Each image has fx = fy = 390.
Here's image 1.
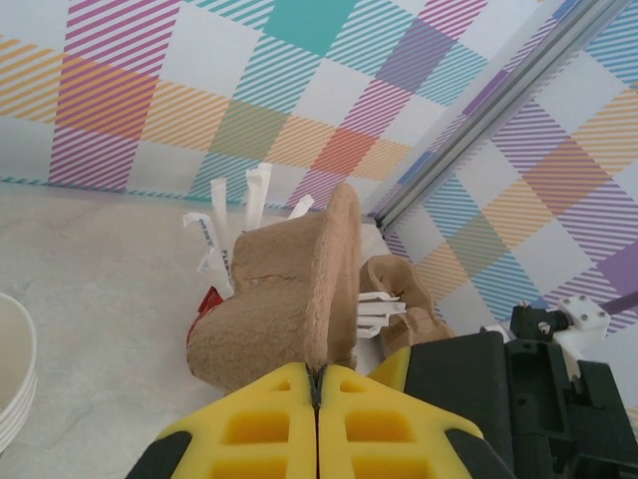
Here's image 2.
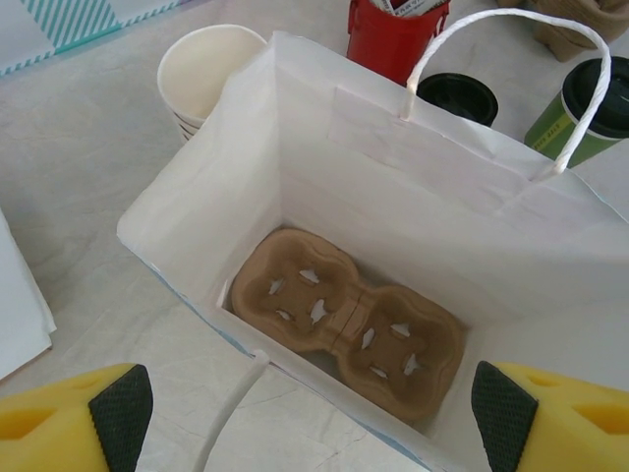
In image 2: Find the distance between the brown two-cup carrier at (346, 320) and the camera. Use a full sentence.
The brown two-cup carrier at (346, 320) sits 0.353 m from the camera.
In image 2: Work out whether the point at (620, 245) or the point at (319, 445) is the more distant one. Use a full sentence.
Checking the point at (620, 245) against the point at (319, 445), the farther from the camera turns out to be the point at (319, 445).
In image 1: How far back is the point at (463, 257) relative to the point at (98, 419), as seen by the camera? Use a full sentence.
Relative to the point at (98, 419), the point at (463, 257) is further back by 0.370 m.
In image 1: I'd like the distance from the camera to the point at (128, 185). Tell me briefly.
The depth of the point at (128, 185) is 0.528 m.
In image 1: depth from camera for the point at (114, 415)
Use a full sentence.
The distance from the camera to the point at (114, 415) is 0.356 m.
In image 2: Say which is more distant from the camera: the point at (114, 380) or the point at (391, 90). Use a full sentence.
Seen from the camera, of the point at (114, 380) and the point at (391, 90) the further one is the point at (391, 90).
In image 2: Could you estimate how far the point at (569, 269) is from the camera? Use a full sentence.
The point at (569, 269) has a depth from the camera of 0.210 m.
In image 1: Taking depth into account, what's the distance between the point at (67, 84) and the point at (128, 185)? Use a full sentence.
The distance separating the point at (67, 84) and the point at (128, 185) is roughly 0.158 m.
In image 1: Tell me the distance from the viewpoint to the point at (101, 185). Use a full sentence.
The camera is separated from the point at (101, 185) by 0.511 m.
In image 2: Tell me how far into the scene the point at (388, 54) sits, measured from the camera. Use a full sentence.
From the lens, the point at (388, 54) is about 0.428 m away.
